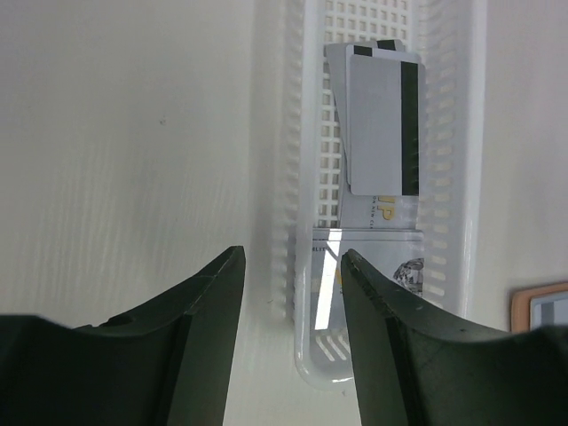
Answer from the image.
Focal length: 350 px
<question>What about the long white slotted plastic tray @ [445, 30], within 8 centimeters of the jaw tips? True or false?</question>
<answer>false</answer>
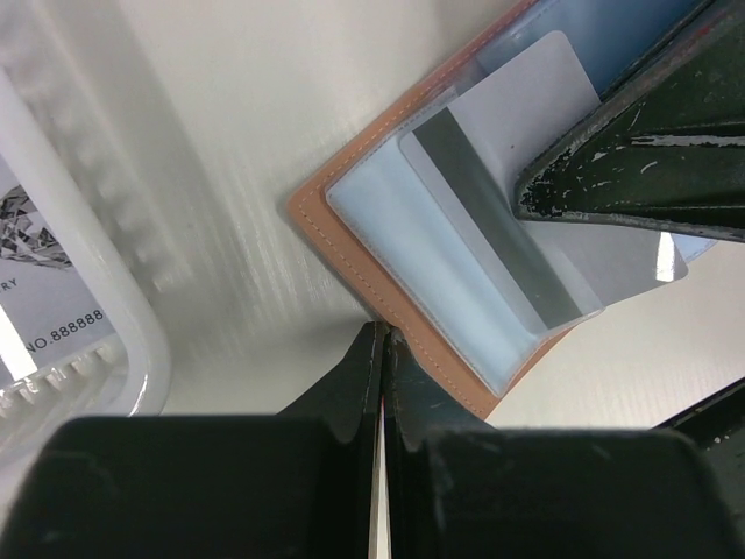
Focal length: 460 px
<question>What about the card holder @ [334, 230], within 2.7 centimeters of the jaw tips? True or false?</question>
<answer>false</answer>
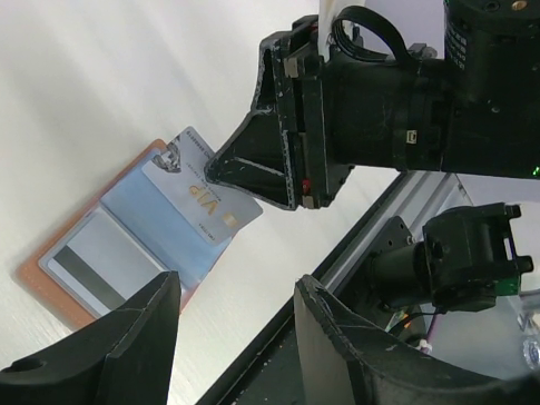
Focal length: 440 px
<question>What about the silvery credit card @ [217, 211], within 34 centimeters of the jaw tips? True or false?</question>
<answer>true</answer>
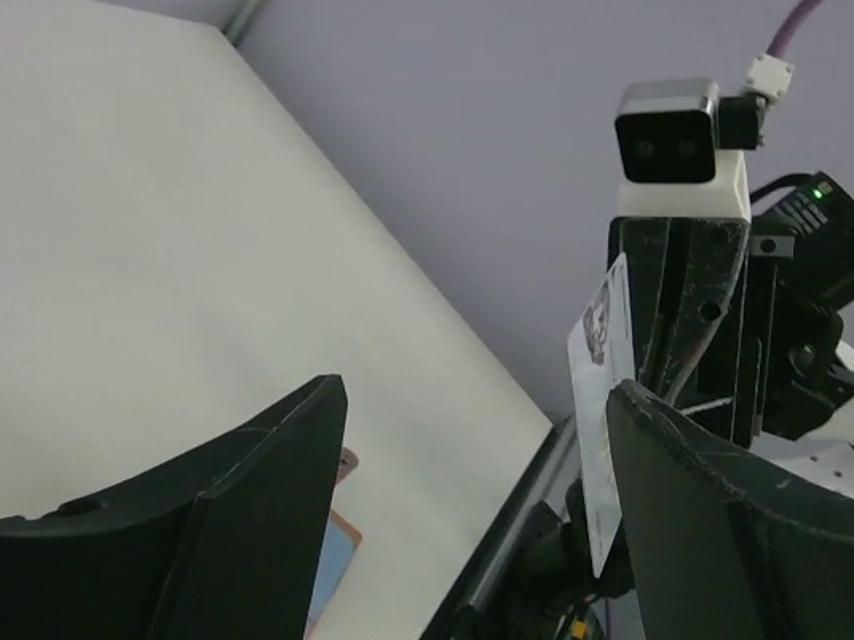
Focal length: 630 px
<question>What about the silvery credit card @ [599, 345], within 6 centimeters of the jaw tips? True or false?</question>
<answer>true</answer>
